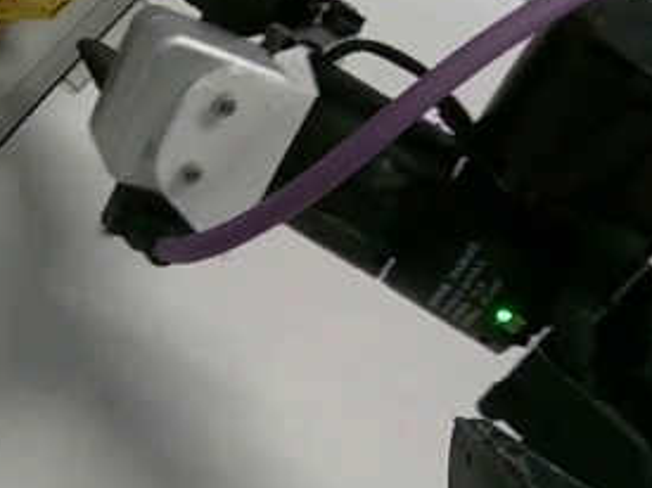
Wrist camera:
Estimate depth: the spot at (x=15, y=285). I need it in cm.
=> 41.1cm
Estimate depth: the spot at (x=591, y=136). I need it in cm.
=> 26.2cm
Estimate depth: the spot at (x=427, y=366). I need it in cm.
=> 59.9cm
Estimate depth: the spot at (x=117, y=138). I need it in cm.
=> 24.2cm
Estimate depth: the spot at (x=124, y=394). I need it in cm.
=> 43.4cm
